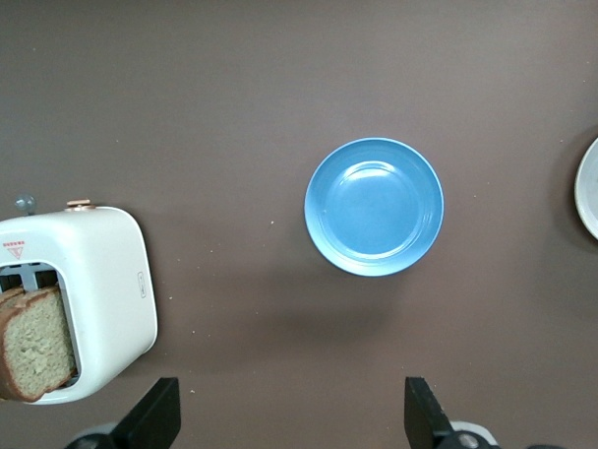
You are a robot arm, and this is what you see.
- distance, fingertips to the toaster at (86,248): 38 centimetres.
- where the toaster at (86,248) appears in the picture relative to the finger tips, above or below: Above.
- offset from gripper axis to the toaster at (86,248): 26 centimetres to the left, 3 centimetres up.
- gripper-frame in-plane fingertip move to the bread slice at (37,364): 29 centimetres to the left, 9 centimetres down.
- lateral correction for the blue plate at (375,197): Right.
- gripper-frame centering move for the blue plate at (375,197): 9 centimetres to the right, 9 centimetres up.
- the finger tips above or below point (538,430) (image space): Above.
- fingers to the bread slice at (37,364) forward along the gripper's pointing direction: 23 centimetres.
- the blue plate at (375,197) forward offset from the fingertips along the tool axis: 41 centimetres.
